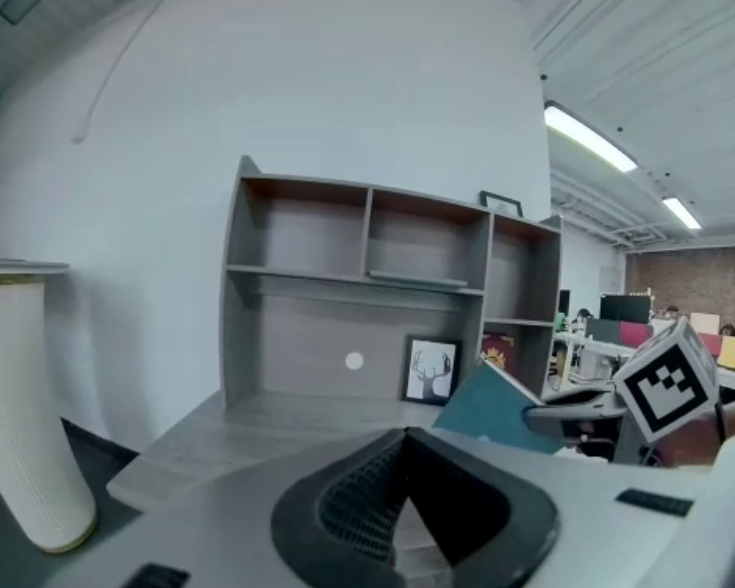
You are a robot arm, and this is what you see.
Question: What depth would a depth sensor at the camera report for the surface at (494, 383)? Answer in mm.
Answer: 254

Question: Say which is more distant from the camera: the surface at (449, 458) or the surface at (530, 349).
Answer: surface at (530, 349)

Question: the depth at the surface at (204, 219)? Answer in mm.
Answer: 632

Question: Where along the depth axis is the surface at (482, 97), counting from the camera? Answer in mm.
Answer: 665

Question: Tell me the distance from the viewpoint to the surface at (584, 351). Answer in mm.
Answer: 2115

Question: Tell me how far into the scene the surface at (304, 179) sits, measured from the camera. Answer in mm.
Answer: 512

